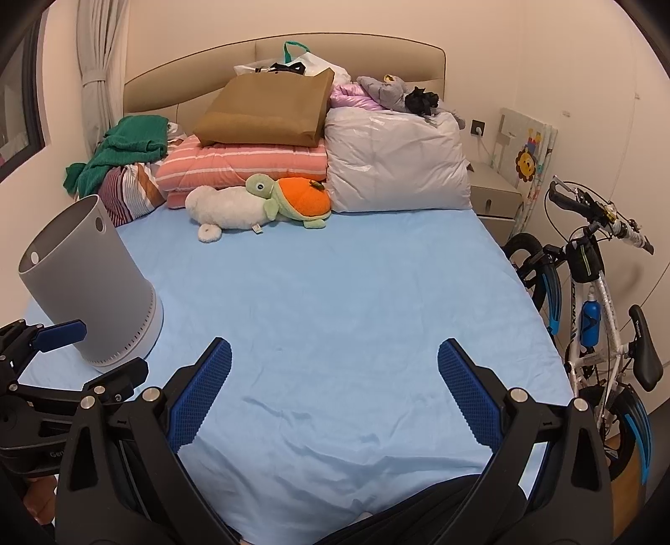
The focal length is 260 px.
Comparing the plush turtle near 289,201 with the sheet near 335,293, the nearer to the camera is the sheet.
Relative to the camera, the spot at pixel 261,468 sits at a depth of 27.9 centimeters.
The distance of the white plush near 226,207 from the spot at pixel 442,395 is about 66.7 centimeters.
The distance from the camera to the brown bag near 268,109 is 65.9 centimeters.
